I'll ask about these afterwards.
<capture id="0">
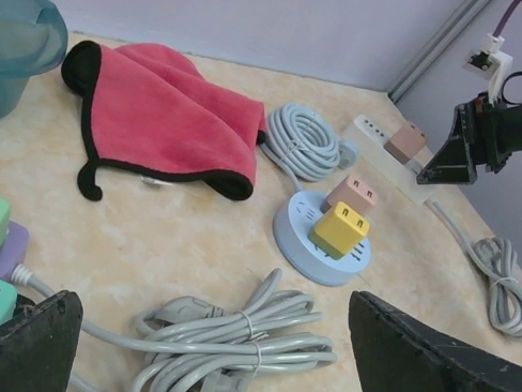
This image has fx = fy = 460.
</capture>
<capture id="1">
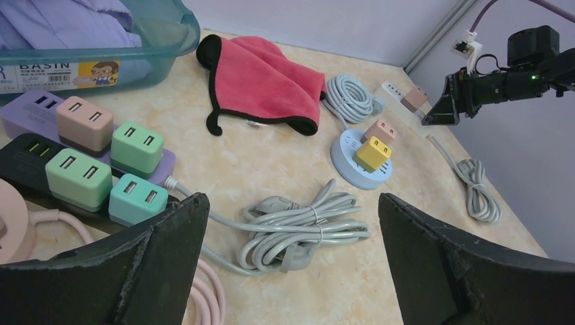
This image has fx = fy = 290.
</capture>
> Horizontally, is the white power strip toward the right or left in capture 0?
Right.
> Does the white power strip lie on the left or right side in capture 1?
Right.
